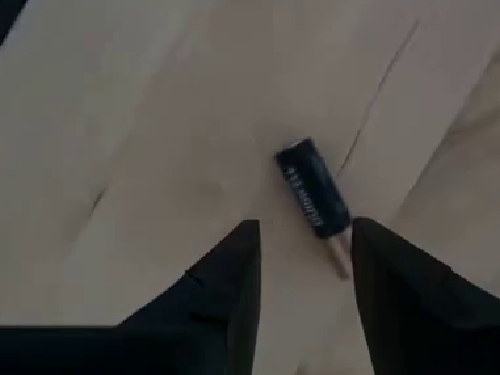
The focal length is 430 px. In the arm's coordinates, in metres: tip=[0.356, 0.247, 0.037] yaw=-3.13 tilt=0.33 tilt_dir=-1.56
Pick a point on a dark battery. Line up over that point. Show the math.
Dark battery: pixel (299, 161)
Spot straight below the gripper: (285, 214)
Offset right in the picture ≈ 0.004 m
Offset up in the picture ≈ 0.018 m
Picture right, in the arm's axes = (cos(yaw), sin(yaw)) = (cos(-3.13), sin(-3.13)) = (-1.000, -0.012)
Picture up, in the arm's axes = (-sin(yaw), cos(yaw)) = (0.012, -1.000)
Move = offset right × picture right + offset up × picture up = 0.004 × (-1.000, -0.012) + 0.018 × (0.012, -1.000) = (-0.004, -0.018) m
Goal = tip + move = (0.356, 0.247) + (-0.004, -0.018) = (0.352, 0.229) m
Length of the move = √((-0.004)² + (-0.018)²) = 0.018 m
Lined up before the move (within 0.02 m)? 0.018 < 0.02, so yes
